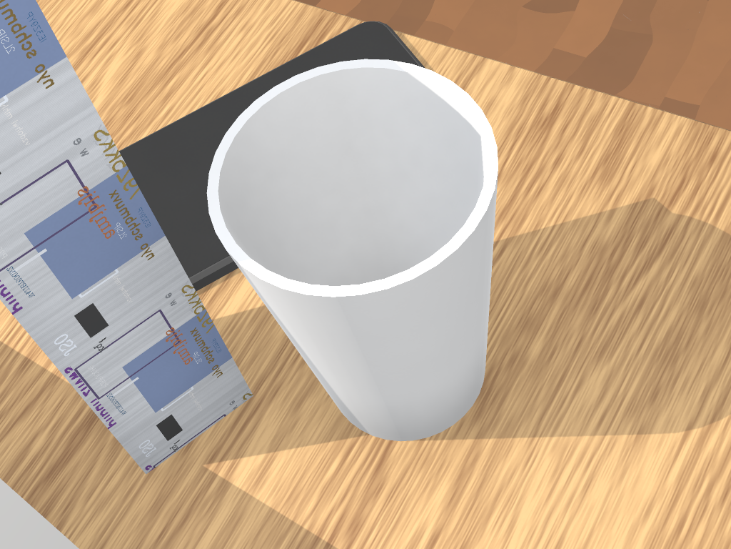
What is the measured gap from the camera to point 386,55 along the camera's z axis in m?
0.447

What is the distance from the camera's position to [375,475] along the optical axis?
36.3cm

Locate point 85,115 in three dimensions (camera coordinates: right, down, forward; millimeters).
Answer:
(-64, -36, 260)

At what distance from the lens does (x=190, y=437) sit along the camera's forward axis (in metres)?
0.378

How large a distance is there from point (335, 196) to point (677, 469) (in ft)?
0.437

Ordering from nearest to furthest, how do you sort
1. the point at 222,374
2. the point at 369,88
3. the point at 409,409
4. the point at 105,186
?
the point at 105,186, the point at 369,88, the point at 409,409, the point at 222,374

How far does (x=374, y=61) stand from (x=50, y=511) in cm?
18.4

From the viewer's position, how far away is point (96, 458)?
0.383 metres

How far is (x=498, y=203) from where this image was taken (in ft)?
1.350

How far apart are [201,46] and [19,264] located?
0.724 ft

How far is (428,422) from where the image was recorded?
0.356m

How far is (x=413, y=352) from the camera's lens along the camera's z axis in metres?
0.306

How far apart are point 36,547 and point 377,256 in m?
0.140

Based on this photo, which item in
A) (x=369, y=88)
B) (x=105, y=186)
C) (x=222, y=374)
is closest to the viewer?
(x=105, y=186)

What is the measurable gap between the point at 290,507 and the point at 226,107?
0.542ft

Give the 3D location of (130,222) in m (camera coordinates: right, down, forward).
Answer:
(-0.060, -0.013, 0.293)

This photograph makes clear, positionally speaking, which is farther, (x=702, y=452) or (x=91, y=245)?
(x=702, y=452)

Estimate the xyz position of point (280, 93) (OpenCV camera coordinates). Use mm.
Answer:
(-23, -49, 309)

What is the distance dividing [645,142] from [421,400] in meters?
0.143

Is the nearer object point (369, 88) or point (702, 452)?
point (369, 88)

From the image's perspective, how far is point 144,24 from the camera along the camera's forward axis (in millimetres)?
491

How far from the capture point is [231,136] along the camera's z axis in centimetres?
30.3

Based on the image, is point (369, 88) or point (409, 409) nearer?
point (369, 88)
